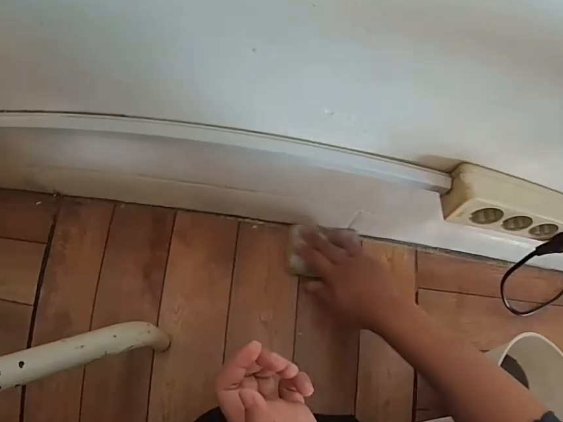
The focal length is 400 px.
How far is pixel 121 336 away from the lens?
296 mm

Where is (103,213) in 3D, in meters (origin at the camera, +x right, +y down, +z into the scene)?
(-0.231, -0.002, 0.488)

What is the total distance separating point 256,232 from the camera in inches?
20.38

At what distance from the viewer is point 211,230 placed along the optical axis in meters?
0.504

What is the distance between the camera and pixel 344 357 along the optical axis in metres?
0.460

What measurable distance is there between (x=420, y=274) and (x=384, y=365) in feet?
0.456

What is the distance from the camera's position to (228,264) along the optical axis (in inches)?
19.44

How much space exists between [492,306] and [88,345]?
21.03 inches

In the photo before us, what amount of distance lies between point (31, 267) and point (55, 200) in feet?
0.311

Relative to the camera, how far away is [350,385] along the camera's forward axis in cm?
45.1

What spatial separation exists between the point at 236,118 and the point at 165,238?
8.17 inches

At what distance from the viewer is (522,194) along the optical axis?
1.182 feet

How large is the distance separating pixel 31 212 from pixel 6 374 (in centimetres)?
31.5

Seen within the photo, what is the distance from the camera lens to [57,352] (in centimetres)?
24.5

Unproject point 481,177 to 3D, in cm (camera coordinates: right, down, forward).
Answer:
(19.0, -3.7, 35.2)

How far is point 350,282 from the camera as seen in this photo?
0.434m

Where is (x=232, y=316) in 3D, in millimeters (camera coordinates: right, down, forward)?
(-58, 125, 465)
